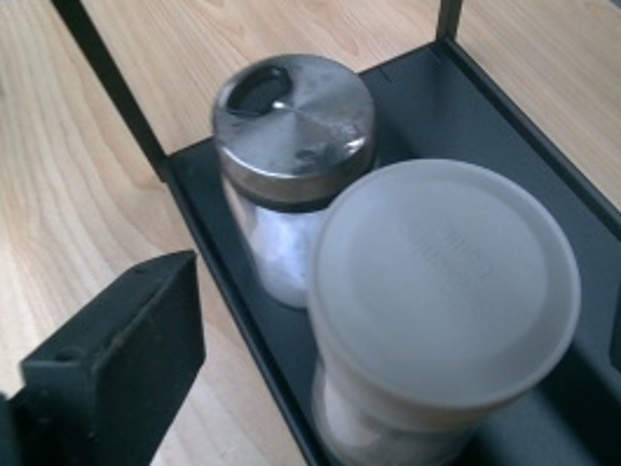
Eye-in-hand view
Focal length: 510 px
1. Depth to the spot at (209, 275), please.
It's roughly 10.5 in from the lens.
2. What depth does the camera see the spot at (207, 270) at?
Somewhere near 10.5 in.
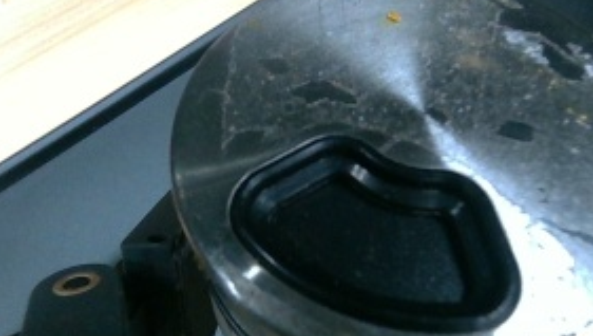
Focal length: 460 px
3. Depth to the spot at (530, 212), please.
It's roughly 2.4 in from the lens.
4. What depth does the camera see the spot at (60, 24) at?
Somewhere near 10.3 in.
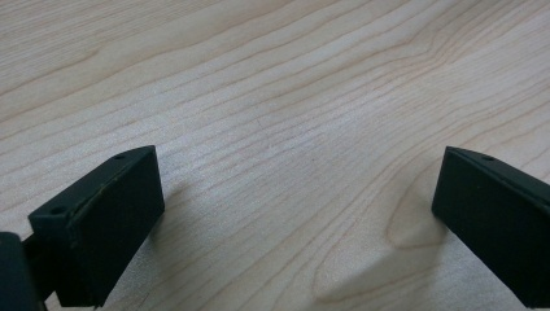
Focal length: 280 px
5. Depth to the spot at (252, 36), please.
It's roughly 6.8 in from the lens.
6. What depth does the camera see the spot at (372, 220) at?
Somewhere near 5.1 in.
